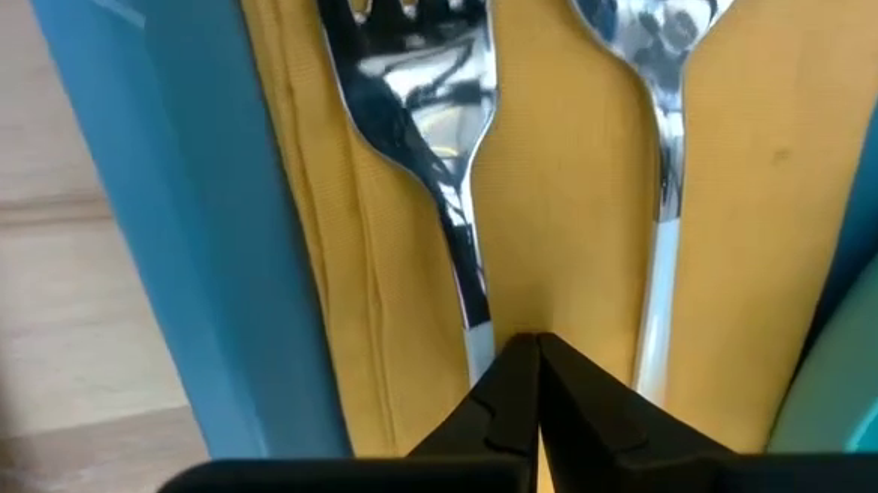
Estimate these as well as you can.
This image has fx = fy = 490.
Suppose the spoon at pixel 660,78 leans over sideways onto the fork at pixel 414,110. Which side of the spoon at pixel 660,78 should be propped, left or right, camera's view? left
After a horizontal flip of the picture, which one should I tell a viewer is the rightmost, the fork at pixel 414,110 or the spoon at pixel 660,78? the fork
